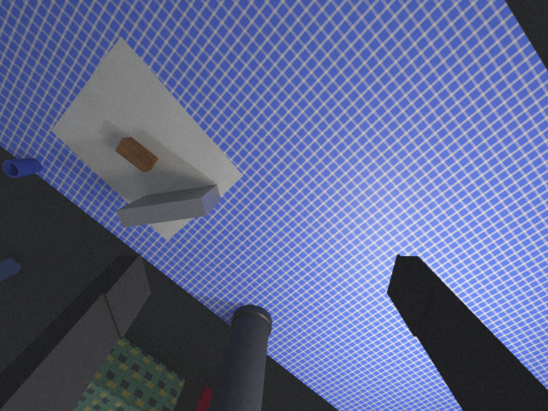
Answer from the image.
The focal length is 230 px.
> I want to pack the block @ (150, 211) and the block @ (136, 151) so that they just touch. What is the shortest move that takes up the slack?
44 millimetres
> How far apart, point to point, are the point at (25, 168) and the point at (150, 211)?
254 millimetres
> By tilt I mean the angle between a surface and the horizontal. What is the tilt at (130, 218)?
0°
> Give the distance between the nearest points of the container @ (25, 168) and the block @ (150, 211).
195 millimetres
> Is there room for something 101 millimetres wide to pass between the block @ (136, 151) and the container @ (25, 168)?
Yes
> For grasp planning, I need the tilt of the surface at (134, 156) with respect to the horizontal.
0°
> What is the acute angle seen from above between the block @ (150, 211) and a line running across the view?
10°
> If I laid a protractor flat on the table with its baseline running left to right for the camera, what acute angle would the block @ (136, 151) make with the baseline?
40°
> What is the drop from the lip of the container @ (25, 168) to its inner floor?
37 millimetres
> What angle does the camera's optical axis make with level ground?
69°
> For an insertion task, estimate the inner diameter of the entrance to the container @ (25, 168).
24 millimetres
